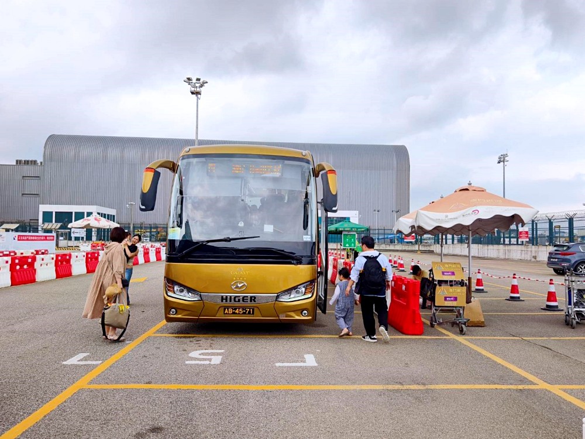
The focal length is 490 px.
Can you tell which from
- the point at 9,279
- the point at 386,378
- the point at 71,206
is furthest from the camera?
the point at 71,206

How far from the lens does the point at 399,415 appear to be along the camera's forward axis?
4.31 metres

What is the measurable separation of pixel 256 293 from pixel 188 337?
144 centimetres

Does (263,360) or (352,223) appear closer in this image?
(263,360)

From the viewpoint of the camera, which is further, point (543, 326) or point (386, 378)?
point (543, 326)

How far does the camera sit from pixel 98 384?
5105 millimetres

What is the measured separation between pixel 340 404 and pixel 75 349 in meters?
4.14

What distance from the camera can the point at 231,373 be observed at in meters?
5.63

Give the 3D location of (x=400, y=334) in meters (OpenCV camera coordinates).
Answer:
(1.83, 1.94, 8.34)

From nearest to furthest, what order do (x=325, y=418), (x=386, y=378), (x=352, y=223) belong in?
(x=325, y=418)
(x=386, y=378)
(x=352, y=223)

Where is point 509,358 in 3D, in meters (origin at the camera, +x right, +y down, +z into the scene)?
(2.92, 1.87, 6.62)

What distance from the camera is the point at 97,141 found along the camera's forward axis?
71.6 m

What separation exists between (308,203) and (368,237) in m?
1.09

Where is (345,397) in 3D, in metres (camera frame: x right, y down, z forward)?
(0.52, 1.74, 4.82)

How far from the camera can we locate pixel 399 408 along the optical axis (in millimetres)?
4523

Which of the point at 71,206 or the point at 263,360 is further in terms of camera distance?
the point at 71,206

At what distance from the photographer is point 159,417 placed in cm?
419

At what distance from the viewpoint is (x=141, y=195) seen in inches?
305

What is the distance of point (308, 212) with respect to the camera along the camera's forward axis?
25.6ft

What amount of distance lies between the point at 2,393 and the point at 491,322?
8342 millimetres

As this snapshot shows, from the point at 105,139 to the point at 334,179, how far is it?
71.0m

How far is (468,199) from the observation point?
10.1 meters

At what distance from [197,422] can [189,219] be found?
402 centimetres
